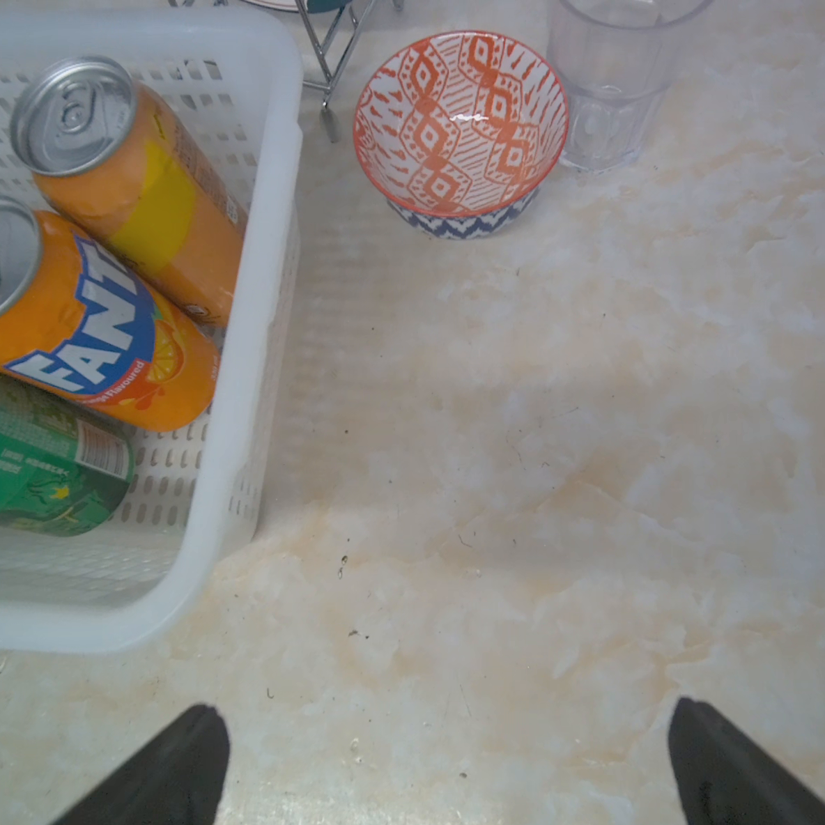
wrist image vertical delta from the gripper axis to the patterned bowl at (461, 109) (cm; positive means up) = 12.9
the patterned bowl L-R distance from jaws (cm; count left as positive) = -0.4
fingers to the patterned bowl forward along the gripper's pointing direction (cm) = 28.2
